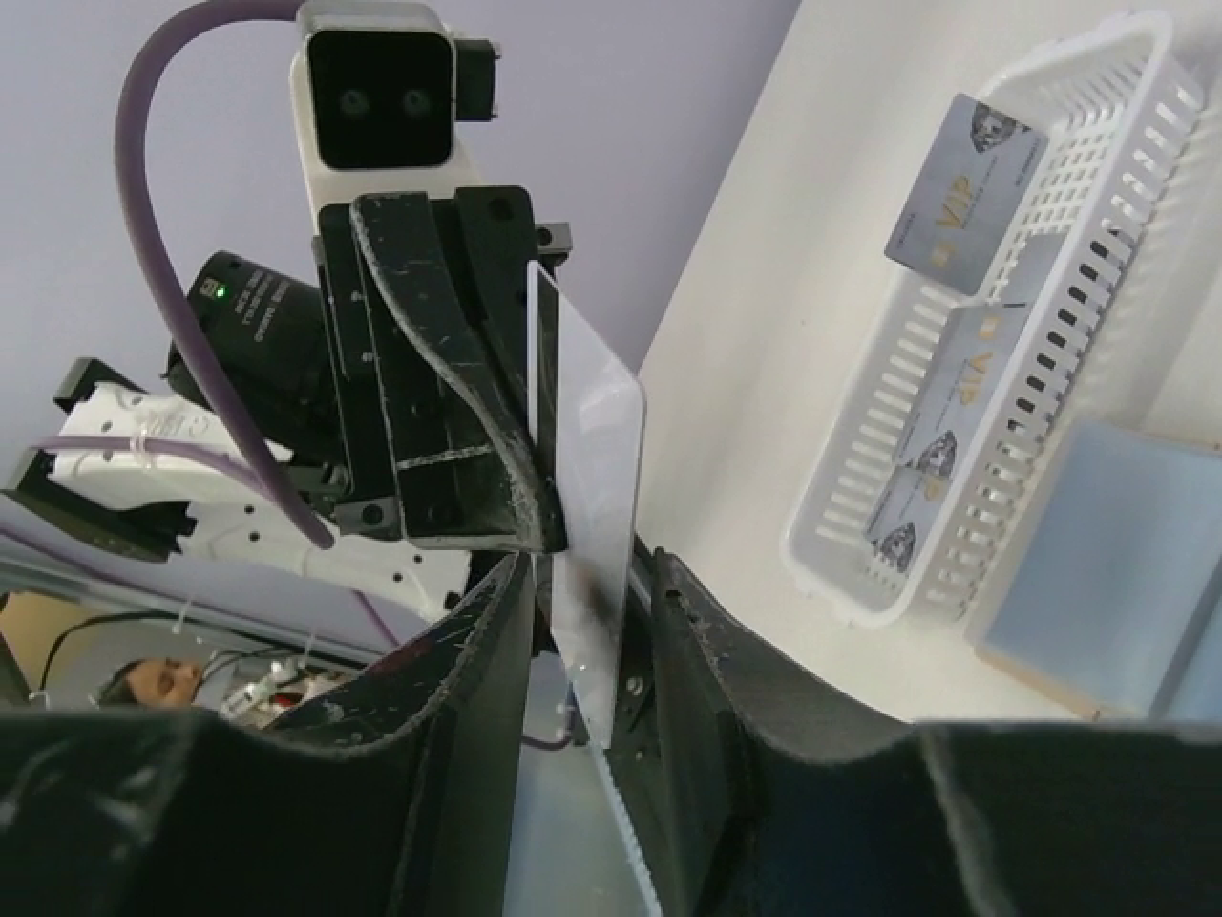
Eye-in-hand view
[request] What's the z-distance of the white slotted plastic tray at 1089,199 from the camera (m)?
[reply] 0.289 m.
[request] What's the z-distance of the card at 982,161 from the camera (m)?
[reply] 0.367 m.
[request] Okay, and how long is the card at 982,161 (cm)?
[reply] 8.6 cm.
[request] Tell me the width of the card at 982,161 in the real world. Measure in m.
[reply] 0.052 m.
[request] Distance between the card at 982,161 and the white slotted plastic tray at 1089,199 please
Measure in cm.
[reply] 9.1 cm.
